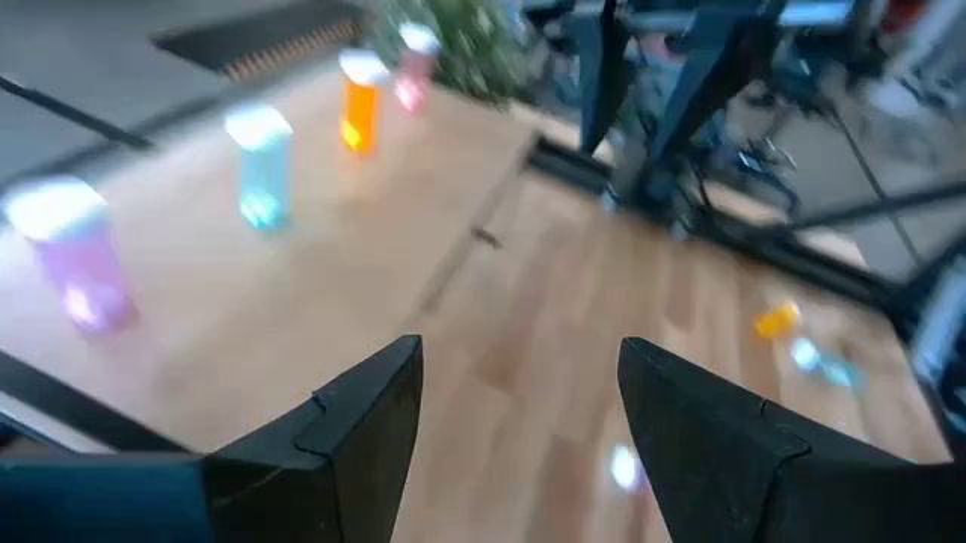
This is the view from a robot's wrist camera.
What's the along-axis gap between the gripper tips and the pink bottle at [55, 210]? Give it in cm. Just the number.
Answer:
7.6
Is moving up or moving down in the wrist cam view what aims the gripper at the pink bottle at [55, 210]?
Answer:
up
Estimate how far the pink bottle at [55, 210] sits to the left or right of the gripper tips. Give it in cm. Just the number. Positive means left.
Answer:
+16.7
